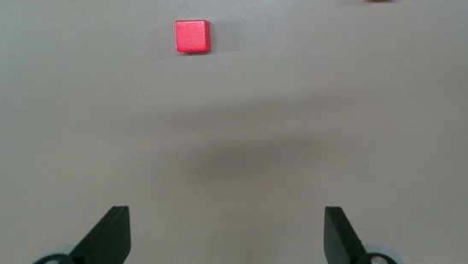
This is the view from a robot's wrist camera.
(1) To get my fingers lined up with the red block at 192,33, which way and how far do I move sideways?
A. left by 80 mm B. right by 80 mm
Solution: A
(2) What's the distance from my viewpoint to the red block at 192,33?
A. 939 mm B. 522 mm
Solution: B
